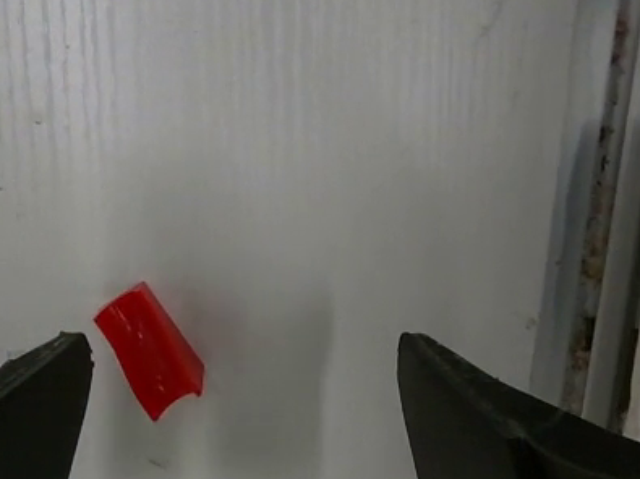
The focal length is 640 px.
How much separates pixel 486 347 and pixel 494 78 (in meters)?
0.078

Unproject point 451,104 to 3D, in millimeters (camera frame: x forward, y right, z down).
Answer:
(177, 35, -36)

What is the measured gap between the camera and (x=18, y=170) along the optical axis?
0.163 metres

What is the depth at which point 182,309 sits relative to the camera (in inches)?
7.00

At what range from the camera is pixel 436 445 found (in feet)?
0.387

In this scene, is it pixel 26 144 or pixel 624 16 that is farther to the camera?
pixel 624 16

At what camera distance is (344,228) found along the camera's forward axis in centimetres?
18.0

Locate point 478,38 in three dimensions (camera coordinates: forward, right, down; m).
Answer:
(0.174, 0.041, -0.053)

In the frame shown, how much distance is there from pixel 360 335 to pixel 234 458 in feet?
0.181

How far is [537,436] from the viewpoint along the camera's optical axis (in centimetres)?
8.5

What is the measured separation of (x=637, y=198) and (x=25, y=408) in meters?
0.174

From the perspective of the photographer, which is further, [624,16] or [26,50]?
[624,16]

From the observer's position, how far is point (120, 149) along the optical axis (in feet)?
0.544

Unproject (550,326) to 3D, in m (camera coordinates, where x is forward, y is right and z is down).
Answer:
(0.198, 0.070, 0.027)

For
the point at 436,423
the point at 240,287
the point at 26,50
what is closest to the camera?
the point at 436,423

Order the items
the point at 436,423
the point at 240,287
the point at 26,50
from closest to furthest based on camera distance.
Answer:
1. the point at 436,423
2. the point at 26,50
3. the point at 240,287

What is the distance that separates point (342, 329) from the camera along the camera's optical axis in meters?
0.186

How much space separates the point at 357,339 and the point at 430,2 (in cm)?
9.4

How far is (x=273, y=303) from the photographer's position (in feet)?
0.595

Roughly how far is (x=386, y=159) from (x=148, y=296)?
0.248 feet

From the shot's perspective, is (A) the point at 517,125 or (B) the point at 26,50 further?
(A) the point at 517,125

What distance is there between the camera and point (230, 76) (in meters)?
0.166

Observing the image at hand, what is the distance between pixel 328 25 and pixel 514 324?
102 millimetres
